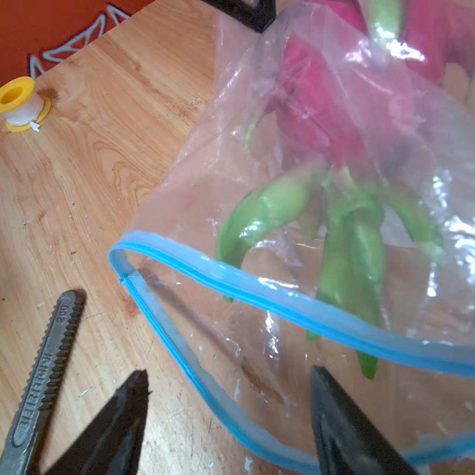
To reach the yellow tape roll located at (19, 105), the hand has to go left.
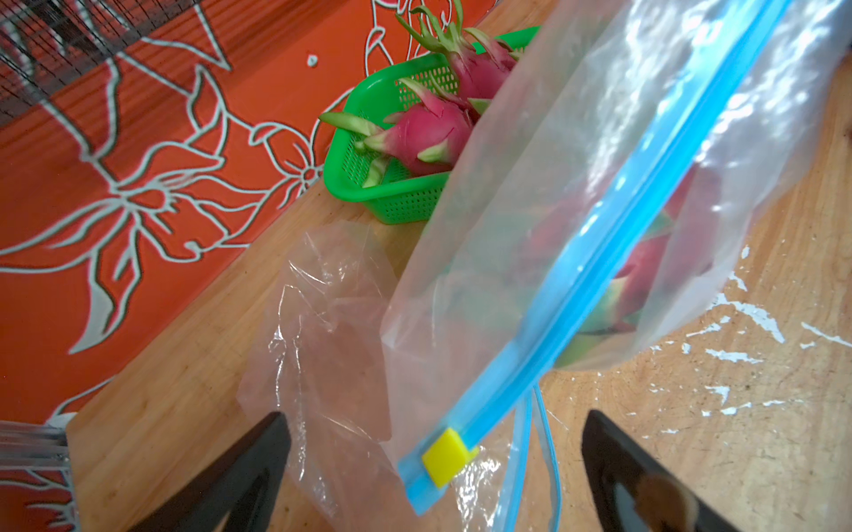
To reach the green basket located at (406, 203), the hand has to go left.
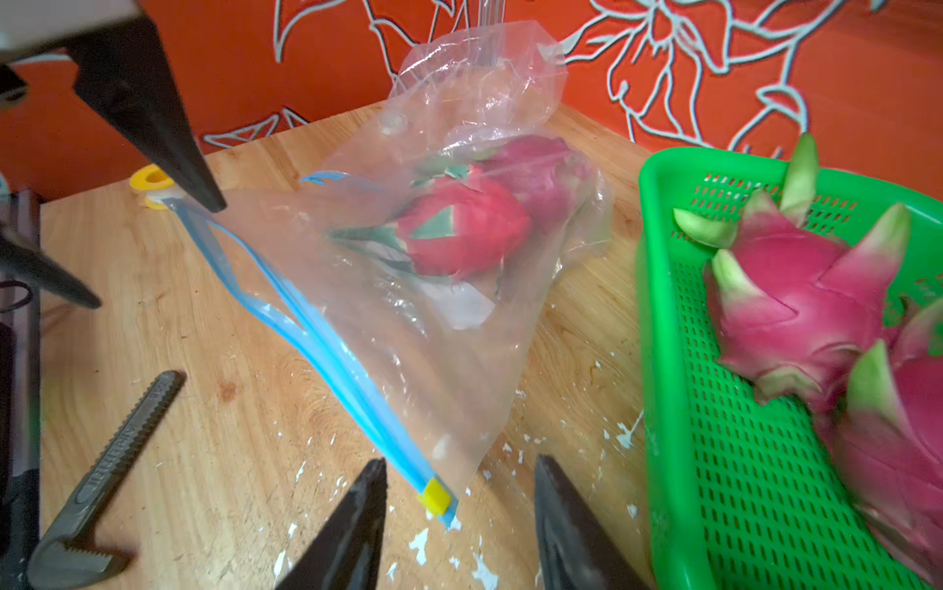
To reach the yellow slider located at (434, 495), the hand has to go left.
